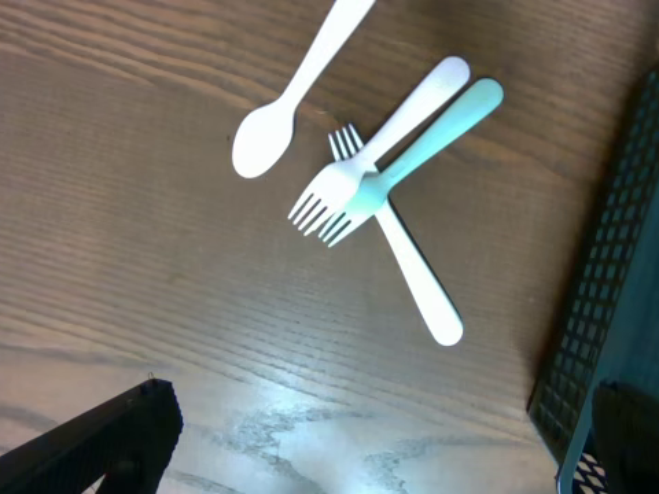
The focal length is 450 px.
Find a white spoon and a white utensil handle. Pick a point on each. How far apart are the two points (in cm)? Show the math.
White spoon: pixel (262, 137), depth ~ 29.5 cm
White utensil handle: pixel (440, 314), depth ~ 30.5 cm
Gap in the image plane ~ 16.8 cm
Depth gap = 30.5 - 29.5 = 1.0 cm
Straight-line distance = sqrt(gap in the image plane**2 + depth gap**2) = sqrt(16.8**2 + 1.0**2) = 16.8 cm
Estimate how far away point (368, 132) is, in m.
0.30
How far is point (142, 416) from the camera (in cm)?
8.2
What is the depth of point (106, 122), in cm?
29.3
